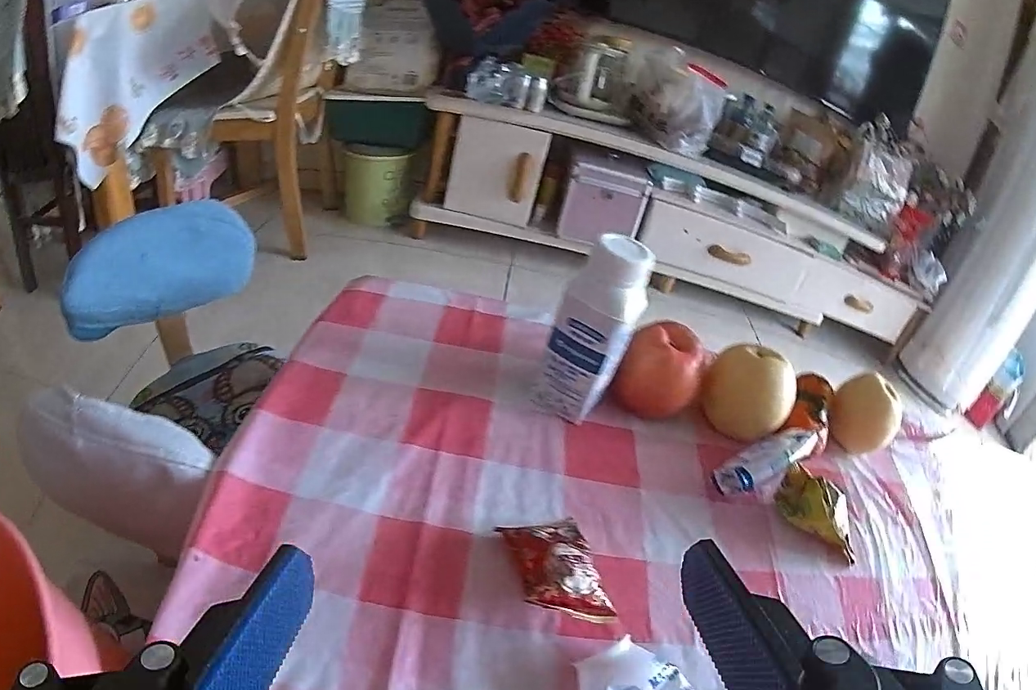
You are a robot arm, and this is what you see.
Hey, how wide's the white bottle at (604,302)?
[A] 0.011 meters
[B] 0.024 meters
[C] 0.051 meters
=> [C] 0.051 meters
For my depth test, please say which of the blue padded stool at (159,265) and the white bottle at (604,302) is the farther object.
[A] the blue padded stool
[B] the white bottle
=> [A] the blue padded stool
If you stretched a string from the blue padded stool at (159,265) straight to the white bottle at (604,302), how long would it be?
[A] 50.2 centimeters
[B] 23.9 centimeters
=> [A] 50.2 centimeters
